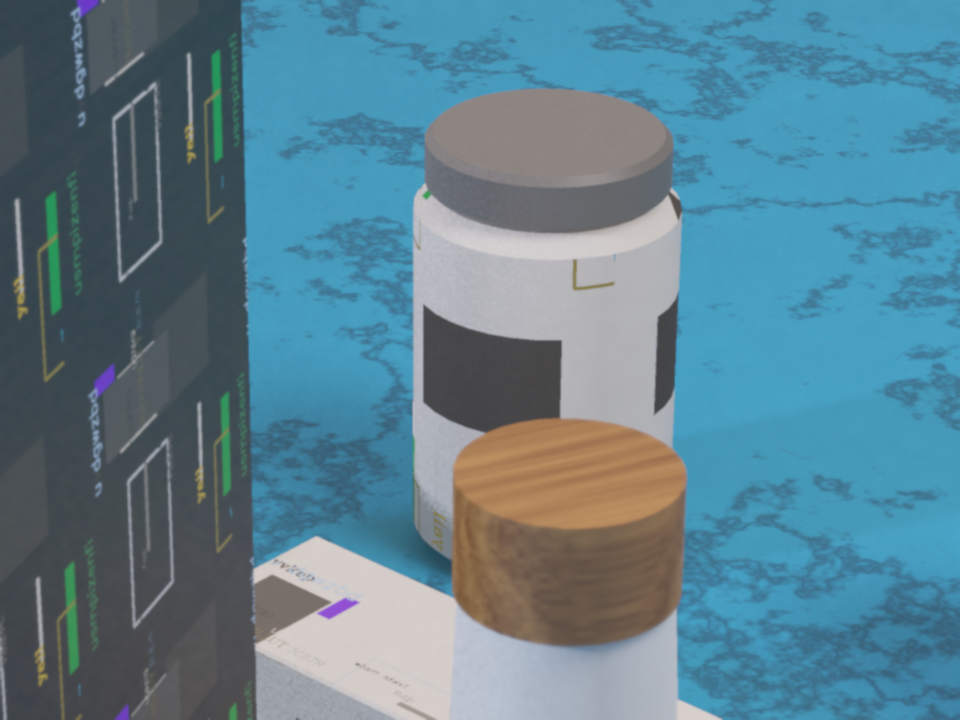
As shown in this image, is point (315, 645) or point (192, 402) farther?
point (315, 645)

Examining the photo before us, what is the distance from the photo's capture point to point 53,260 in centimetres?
49.8

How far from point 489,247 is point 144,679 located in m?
0.27

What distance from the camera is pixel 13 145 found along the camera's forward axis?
1.571ft

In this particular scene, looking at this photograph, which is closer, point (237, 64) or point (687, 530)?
point (237, 64)

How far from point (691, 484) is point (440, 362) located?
10.4 centimetres

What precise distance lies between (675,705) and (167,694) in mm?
157

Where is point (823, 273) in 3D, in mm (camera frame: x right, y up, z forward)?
(107, 27, 1036)

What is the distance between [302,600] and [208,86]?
247 millimetres

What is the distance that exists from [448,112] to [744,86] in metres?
0.35

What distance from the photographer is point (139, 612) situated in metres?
0.55

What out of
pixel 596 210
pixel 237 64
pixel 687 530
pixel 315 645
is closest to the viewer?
pixel 237 64

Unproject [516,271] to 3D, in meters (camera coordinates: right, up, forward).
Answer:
(0.009, 0.022, 0.814)

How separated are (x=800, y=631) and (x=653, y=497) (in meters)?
0.43

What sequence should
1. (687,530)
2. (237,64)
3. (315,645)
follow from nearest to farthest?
(237,64) < (315,645) < (687,530)

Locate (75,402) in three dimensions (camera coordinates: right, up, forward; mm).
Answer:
(-63, -7, 514)

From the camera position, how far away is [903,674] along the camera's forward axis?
0.82m

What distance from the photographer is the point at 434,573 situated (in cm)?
86.5

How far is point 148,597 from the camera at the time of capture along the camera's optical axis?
0.56 metres

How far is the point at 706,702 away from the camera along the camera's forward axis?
80.9 centimetres

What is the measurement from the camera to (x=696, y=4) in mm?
1255

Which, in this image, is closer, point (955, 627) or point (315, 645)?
point (315, 645)

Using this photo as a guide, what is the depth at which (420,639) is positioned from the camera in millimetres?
757
